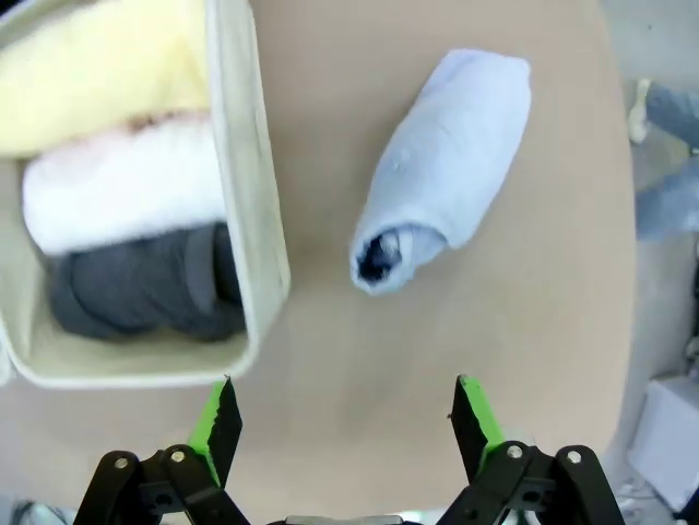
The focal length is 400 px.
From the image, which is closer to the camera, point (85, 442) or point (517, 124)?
point (517, 124)

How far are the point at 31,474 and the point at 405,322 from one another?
758 mm

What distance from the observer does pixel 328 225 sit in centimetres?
34.1

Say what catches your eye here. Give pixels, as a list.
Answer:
- light blue towel [442, 164]

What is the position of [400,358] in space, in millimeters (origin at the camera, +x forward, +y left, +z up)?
(363, -53, -77)

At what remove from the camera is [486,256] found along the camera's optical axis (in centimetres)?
33.0

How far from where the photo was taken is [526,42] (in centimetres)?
27.9

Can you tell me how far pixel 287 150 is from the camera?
1.076 feet

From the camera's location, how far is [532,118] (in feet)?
0.97

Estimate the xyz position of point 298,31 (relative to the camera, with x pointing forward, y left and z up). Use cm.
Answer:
(29.9, 3.8, 21.0)

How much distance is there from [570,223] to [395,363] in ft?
0.68

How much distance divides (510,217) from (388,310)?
135 mm

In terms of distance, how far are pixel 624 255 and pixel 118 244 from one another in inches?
18.42

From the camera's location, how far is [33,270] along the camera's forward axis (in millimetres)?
329

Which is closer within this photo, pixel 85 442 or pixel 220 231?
pixel 220 231

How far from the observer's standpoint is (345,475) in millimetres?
406

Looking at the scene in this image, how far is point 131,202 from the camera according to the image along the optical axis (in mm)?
297

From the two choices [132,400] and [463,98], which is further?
[132,400]
